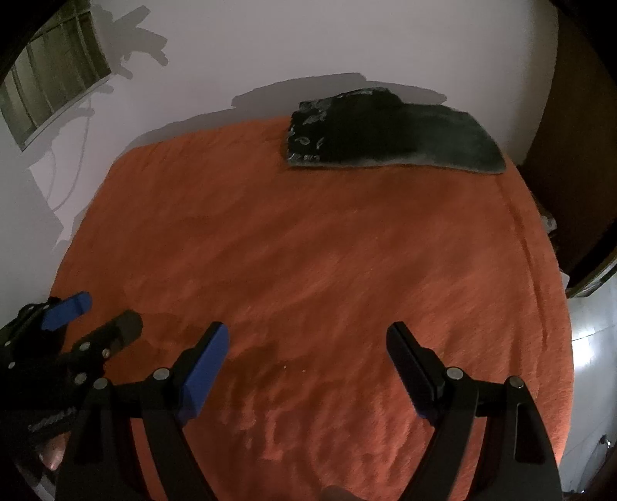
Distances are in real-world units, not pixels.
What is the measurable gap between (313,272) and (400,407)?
0.768 feet

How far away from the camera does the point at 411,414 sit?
243 millimetres

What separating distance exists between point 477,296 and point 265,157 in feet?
1.754

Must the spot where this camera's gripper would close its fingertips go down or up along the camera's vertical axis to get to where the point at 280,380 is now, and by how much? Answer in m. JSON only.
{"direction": "down", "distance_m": 0.125}

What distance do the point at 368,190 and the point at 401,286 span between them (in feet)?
0.663

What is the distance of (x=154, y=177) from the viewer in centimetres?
56.5

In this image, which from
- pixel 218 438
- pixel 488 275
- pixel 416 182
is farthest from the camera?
pixel 416 182

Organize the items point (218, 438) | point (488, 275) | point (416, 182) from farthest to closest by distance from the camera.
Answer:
point (416, 182) → point (488, 275) → point (218, 438)

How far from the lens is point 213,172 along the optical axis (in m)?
0.529

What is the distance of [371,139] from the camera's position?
0.460 m

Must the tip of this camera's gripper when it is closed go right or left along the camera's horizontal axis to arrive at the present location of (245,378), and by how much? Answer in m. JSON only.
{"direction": "left", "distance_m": 0.088}

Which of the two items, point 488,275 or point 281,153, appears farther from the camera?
point 281,153

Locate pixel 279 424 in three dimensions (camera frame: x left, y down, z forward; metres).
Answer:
(0.036, 0.217, 0.253)

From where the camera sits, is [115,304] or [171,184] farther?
[171,184]

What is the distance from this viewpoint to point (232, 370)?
0.304m

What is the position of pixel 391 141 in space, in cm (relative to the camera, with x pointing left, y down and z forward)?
(-18.6, -25.7, 45.3)

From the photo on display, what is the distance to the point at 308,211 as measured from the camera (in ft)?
1.404

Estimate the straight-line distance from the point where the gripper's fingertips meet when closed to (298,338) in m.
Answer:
0.193

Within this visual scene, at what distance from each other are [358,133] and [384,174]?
0.376 ft

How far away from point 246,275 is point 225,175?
280mm

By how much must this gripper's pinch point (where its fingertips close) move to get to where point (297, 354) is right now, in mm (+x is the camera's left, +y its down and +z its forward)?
(14, 92, 168)

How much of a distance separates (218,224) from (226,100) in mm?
603

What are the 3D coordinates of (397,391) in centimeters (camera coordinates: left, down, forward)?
(-11.8, 17.6, 26.0)

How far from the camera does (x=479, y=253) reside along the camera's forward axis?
34.8 cm

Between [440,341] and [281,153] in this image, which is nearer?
[440,341]

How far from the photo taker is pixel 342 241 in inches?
15.21

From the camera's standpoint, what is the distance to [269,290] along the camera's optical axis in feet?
1.157
